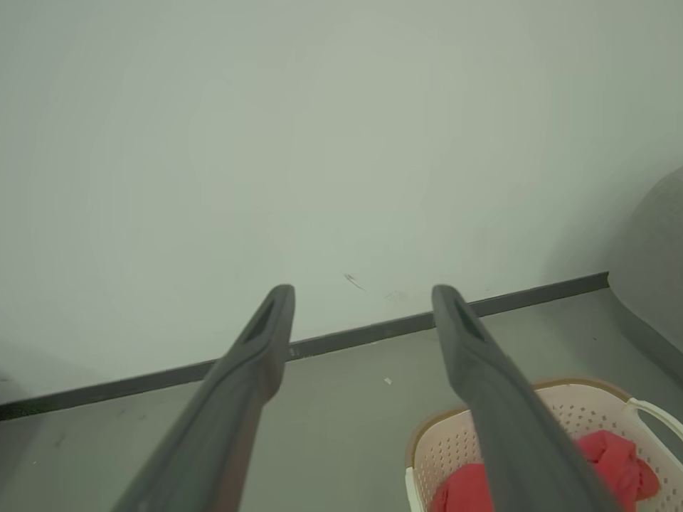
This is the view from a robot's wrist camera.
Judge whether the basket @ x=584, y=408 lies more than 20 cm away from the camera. yes
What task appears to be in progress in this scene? The gripper appears to be handling red cloth at a basket, either placing it inside or preparing to pick it up.
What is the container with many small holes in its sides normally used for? Holding laundry or household items
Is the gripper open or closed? The gripper is open.
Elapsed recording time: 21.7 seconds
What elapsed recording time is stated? 21.7 seconds
